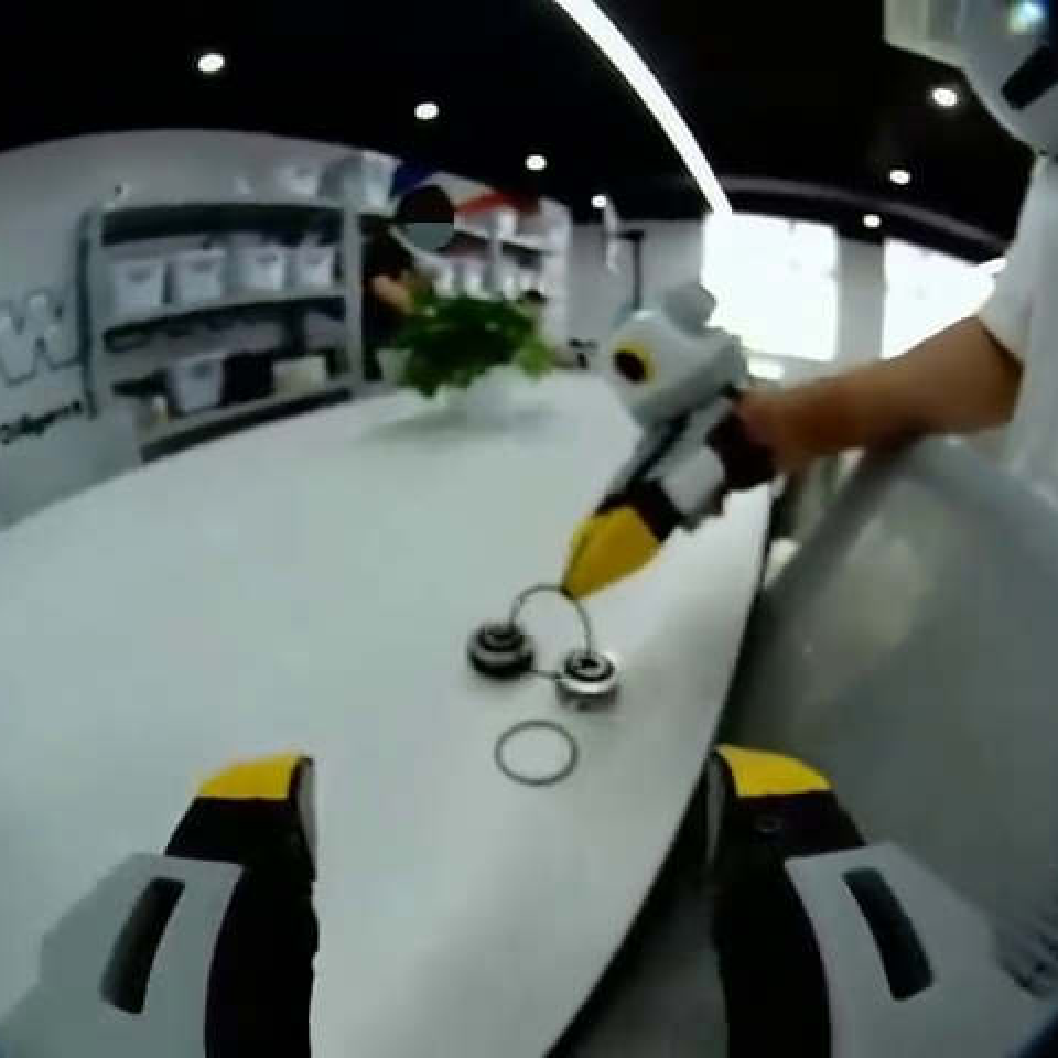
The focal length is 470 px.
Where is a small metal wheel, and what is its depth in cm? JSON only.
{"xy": [501, 649], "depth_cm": 29.0}
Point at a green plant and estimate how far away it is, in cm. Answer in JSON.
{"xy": [452, 340], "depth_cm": 85.1}
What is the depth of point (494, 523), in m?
0.509
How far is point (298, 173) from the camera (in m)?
1.730
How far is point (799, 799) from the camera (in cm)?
7.2
